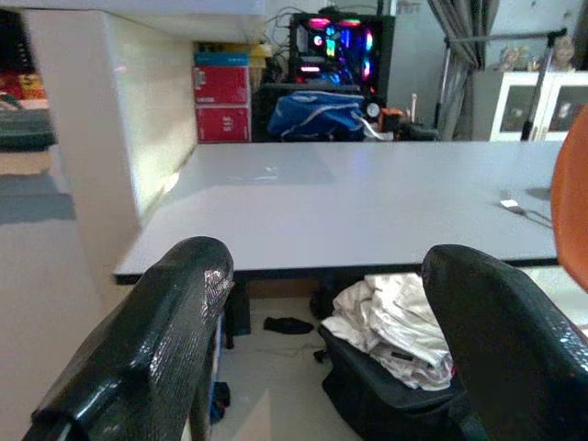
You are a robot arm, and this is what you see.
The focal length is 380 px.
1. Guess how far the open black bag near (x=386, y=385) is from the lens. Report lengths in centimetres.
Maybe 90.0 cm.
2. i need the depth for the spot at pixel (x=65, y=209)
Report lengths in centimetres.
I'd estimate 53.1 cm.
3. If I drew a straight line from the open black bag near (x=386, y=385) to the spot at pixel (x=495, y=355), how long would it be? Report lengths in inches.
The distance is about 36.4 in.
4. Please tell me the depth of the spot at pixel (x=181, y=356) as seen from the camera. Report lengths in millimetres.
The camera is 70 mm from the spot at pixel (x=181, y=356).
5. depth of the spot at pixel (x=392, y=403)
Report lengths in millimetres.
It's about 856 mm away.
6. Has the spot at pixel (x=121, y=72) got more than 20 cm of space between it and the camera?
yes
